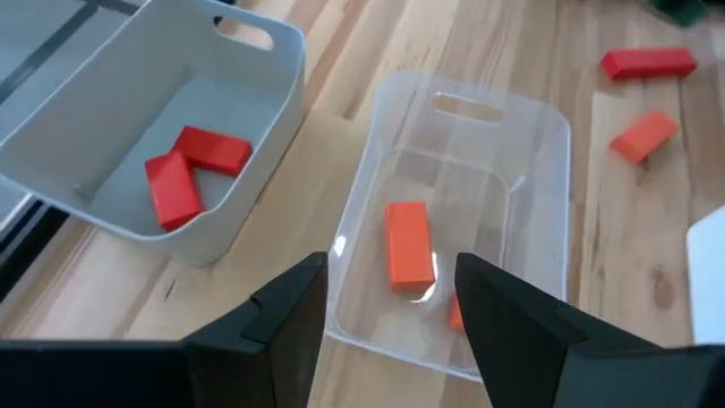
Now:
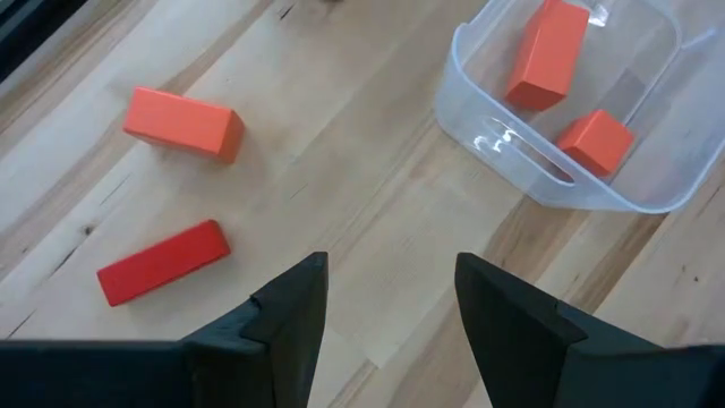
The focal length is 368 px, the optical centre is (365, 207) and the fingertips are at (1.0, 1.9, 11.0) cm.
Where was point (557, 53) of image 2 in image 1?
[413, 247]
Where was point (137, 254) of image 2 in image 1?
out of view
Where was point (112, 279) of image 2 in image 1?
out of view
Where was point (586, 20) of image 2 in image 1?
[424, 210]
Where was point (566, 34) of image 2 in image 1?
[414, 226]
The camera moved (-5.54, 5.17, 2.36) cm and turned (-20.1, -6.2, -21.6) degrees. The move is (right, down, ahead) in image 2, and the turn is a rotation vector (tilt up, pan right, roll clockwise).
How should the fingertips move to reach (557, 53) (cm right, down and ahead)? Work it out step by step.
Same point in image 1: (413, 247)
Lens distortion: small
Without the rotation = (413, 247) rotated by (20.1, 6.2, 21.6) degrees = (461, 142)
Shift in x = 461 - 557 = -96 px
Pixels from centre = 461 - 365 = 96 px
Depth = (focal length × move right - pixels from centre × move ahead) / shift = (368 × (-5.54) - 96 × 2.36) / (-96) = (-2038.72 - 226.56) / (-96) = -2265.28 / (-96) = 23.6 cm
Right of the camera ≈ 12.5 cm
Down from the camera ≈ -10.0 cm
From the fingertips = (right, down, depth) - fingertips = (12.5, -10.0, 23.6) - (1.0, 1.9, 11.0) = (11.5, -11.9, 12.6) cm
Between the fingers? no
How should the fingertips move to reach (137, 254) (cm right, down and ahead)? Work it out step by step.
Same point in image 1: out of view, so can't triangulate
Estimated depth ≈ 22.5 cm
Right of the camera ≈ -14.1 cm
Down from the camera ≈ 2.9 cm
From the fingertips = (right, down, depth) - fingertips = (-14.1, 2.9, 22.5) - (1.0, 1.9, 11.0) = (-15.1, 1.0, 11.5) cm
Between the fingers? no
